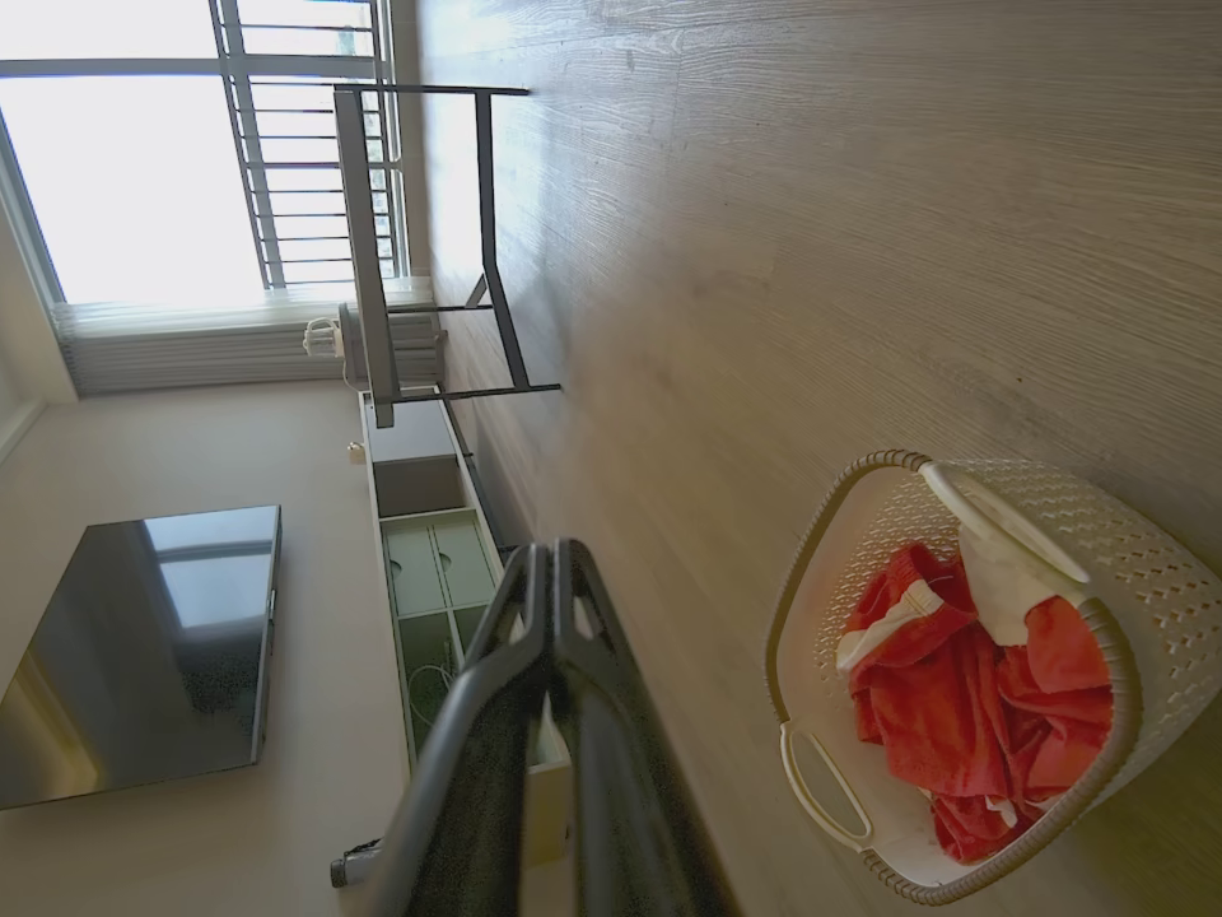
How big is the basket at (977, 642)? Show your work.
Physical size ≈ 32.6 cm
Endpoints: (818, 824), (1108, 494)
Apparent size = √((1108 − 818)² + (824 − 494)²) = 439 px
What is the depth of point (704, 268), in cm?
90.1
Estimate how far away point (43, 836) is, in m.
1.543
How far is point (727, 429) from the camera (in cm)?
89.0
